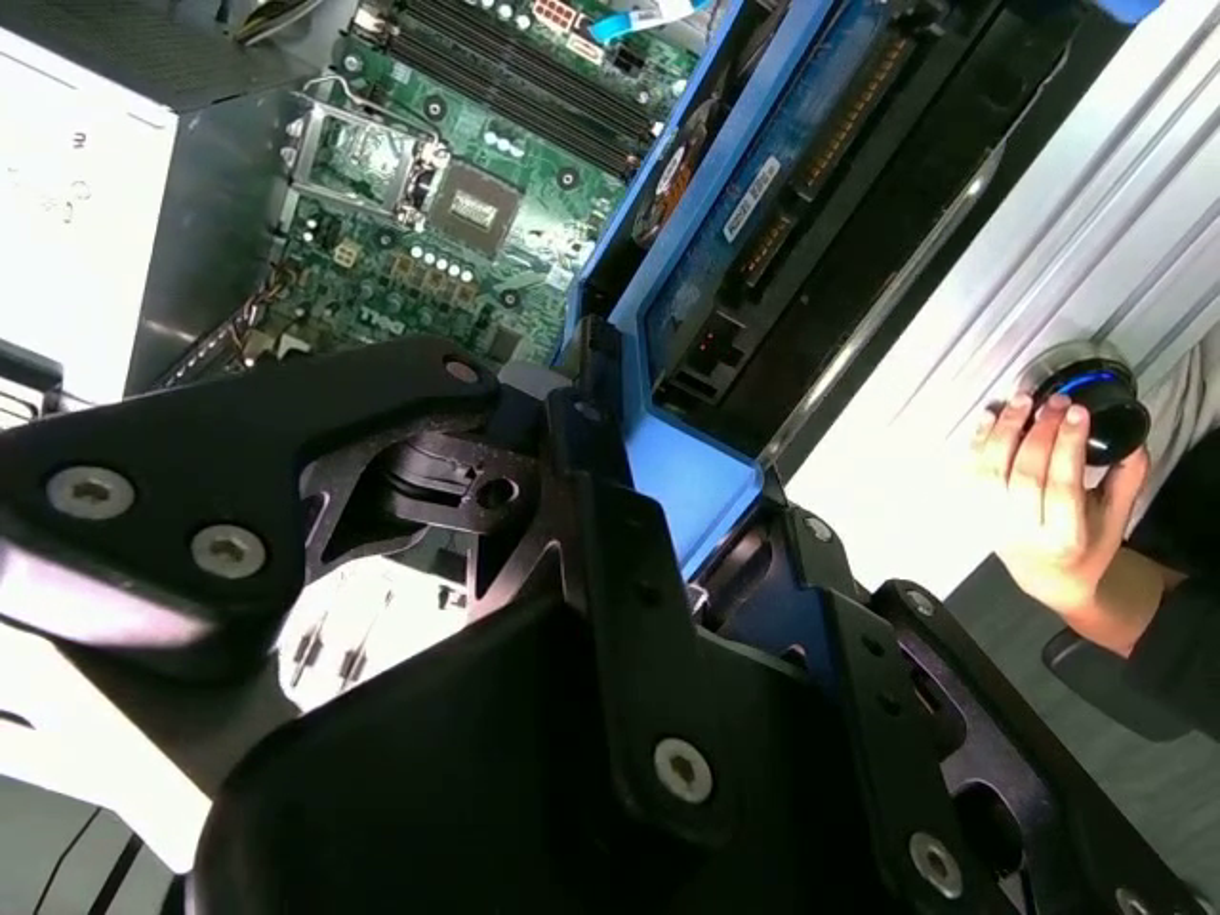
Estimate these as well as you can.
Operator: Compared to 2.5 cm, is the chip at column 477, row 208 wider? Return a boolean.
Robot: true
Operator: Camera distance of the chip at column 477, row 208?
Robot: 40.1 cm
